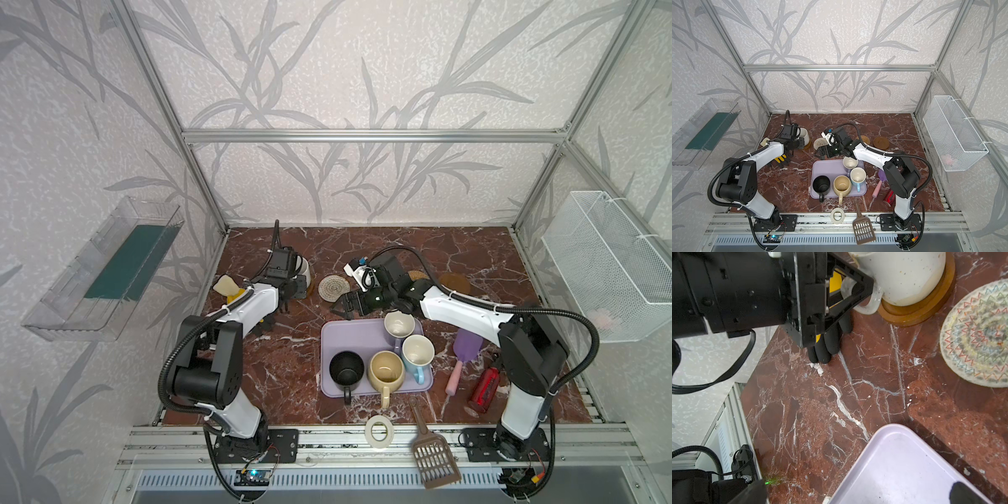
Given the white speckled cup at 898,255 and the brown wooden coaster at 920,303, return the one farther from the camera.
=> brown wooden coaster
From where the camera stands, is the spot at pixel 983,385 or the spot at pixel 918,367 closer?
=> spot at pixel 983,385
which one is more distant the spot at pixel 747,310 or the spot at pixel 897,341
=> spot at pixel 897,341
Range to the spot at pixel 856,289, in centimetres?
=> 20.6
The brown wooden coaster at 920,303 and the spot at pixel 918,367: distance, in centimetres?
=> 7.7
